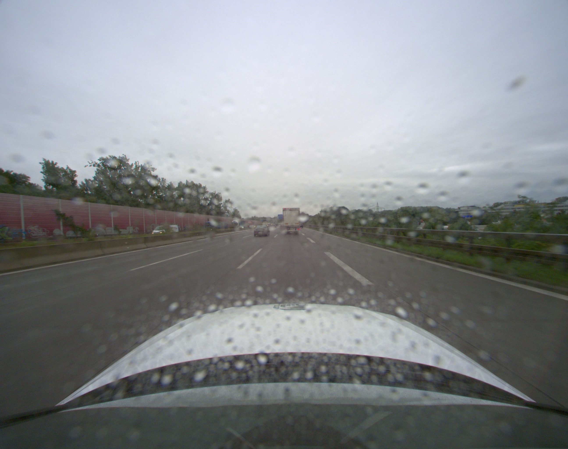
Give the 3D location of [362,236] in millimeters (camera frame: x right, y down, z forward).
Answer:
(6836, 1234, 19557)

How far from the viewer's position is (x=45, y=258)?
907 centimetres

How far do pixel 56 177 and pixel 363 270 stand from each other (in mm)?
101436

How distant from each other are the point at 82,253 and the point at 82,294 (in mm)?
7952

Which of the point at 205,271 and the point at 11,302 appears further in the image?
the point at 205,271

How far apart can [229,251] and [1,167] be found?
221 feet

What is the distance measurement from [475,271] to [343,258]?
173 inches

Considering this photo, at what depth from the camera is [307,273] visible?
6.53m

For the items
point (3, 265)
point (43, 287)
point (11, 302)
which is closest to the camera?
point (11, 302)

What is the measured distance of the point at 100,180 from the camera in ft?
244

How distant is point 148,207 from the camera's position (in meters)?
56.8

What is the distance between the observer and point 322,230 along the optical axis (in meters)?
40.5

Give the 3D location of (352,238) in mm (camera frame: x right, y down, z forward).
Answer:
(6178, 1435, 20527)

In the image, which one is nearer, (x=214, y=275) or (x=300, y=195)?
(x=214, y=275)

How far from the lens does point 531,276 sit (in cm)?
525

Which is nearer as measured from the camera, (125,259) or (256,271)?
(256,271)

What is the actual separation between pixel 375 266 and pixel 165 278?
6817 mm

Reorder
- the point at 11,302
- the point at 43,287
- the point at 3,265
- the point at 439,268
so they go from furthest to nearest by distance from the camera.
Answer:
the point at 3,265, the point at 439,268, the point at 43,287, the point at 11,302

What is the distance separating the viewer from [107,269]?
784 centimetres

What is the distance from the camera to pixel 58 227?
28.9m

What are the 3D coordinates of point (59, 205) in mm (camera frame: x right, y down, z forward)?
(-31216, -2430, 29018)

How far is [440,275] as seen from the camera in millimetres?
6015

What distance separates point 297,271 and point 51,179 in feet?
327
